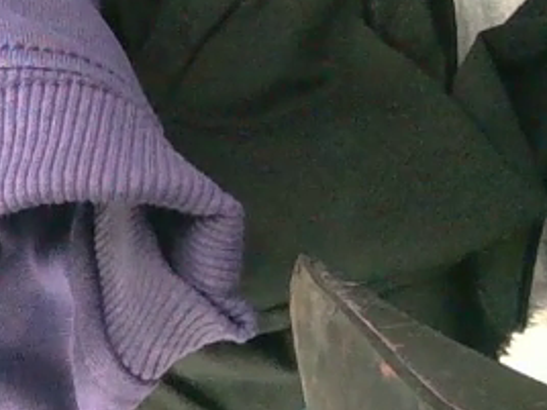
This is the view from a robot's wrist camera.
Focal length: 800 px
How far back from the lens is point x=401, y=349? around 10.4 centimetres
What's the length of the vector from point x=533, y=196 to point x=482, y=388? around 7.7 centimetres
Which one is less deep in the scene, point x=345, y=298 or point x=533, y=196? point x=345, y=298
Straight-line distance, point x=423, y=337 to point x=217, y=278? around 6.0 centimetres
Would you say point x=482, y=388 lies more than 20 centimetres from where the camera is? no
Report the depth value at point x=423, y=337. around 10.9 centimetres
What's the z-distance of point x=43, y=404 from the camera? around 16.2 centimetres
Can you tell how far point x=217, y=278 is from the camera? around 16.1 centimetres
